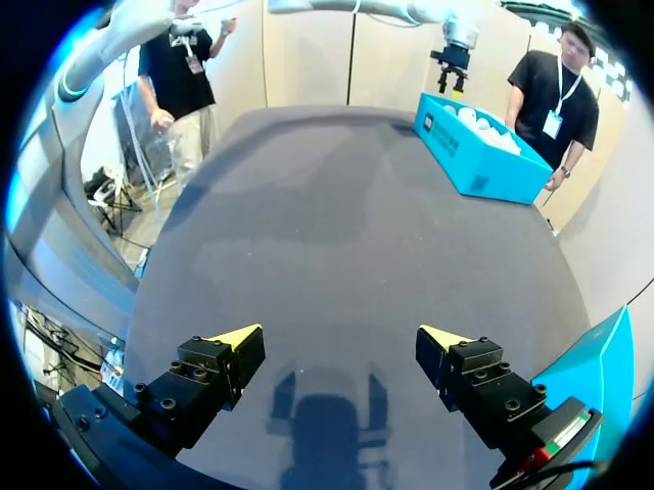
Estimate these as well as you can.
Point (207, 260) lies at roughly 11.5 inches from the camera.
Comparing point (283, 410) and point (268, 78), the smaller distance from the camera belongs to point (283, 410).
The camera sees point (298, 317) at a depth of 10.0 inches.
